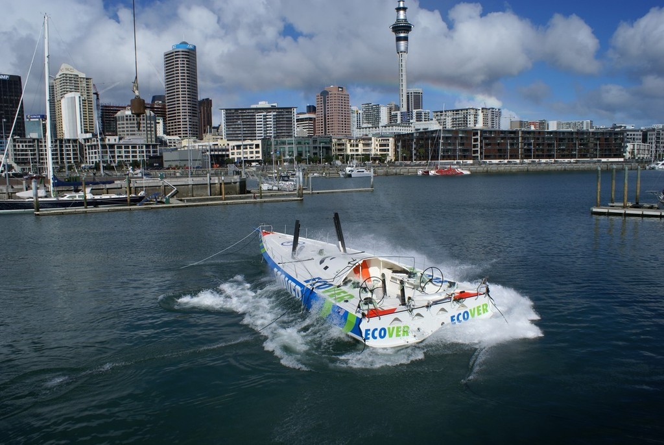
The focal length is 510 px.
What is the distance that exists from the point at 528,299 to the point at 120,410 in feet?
48.8

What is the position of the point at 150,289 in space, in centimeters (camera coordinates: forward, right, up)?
(2242, -807, -298)

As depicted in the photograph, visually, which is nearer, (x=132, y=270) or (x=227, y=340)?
(x=227, y=340)

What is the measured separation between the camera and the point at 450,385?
12.6 metres

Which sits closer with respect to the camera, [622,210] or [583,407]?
[583,407]

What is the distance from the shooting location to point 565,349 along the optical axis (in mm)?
14891

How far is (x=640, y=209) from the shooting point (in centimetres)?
4319

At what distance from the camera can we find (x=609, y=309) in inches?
730

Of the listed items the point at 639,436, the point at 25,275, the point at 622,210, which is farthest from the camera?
the point at 622,210

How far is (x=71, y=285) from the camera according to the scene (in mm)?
23578

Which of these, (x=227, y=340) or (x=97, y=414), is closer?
(x=97, y=414)

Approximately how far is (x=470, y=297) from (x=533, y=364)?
2.58 m

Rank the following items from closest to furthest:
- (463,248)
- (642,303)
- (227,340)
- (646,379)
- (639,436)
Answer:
1. (639,436)
2. (646,379)
3. (227,340)
4. (642,303)
5. (463,248)

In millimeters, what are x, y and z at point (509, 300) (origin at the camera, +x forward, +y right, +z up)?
(19141, 6741, -2935)

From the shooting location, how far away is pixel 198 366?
14258 mm

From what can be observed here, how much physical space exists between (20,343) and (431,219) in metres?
35.5

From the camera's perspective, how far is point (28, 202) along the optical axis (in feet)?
182

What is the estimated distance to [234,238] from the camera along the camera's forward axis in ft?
119

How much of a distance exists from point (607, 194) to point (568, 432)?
76.2m

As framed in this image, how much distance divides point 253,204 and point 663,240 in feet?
141

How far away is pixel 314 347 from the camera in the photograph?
49.5 ft

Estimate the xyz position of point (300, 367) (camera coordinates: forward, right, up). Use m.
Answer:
(13.93, -0.87, -3.99)

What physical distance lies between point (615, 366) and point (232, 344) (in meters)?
11.0
